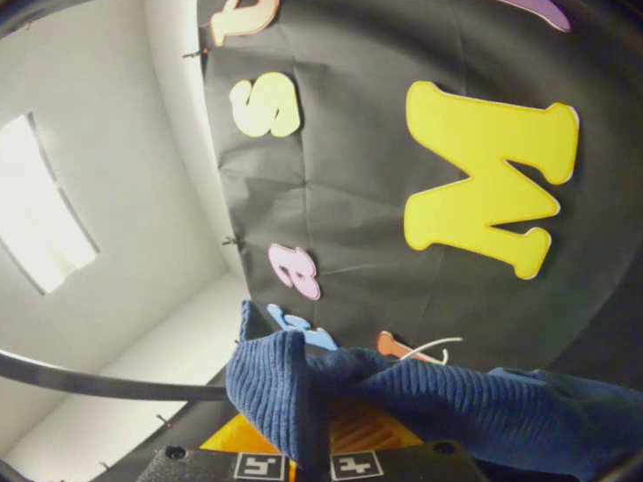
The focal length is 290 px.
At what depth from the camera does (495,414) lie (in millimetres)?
77

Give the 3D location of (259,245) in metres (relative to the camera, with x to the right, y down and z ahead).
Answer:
(-0.228, 0.019, 1.015)

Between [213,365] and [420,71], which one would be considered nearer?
[420,71]

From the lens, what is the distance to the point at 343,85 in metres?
0.52

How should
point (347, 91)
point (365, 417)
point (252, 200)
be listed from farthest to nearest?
point (252, 200)
point (347, 91)
point (365, 417)

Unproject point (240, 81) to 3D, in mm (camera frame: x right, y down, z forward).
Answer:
(-233, -552, 701)

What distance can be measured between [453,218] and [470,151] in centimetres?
14.6

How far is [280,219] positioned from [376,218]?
34.8cm

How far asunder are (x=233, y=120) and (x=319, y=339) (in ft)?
3.08

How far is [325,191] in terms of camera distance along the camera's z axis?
2.281 feet

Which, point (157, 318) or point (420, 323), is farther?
point (157, 318)

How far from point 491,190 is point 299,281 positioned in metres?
0.68

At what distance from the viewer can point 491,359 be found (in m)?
0.53

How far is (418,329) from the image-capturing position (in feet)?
2.16

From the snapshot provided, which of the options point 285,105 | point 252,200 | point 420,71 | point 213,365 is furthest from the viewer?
point 213,365

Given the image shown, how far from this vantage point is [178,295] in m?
1.87

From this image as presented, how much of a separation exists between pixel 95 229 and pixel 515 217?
186.3 centimetres

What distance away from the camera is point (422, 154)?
0.48m

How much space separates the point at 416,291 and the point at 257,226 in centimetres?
59.8

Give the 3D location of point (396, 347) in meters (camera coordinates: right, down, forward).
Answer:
(0.217, 0.341, 0.733)

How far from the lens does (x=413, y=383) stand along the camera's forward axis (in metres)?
0.10

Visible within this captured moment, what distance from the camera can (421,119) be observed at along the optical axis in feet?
1.43
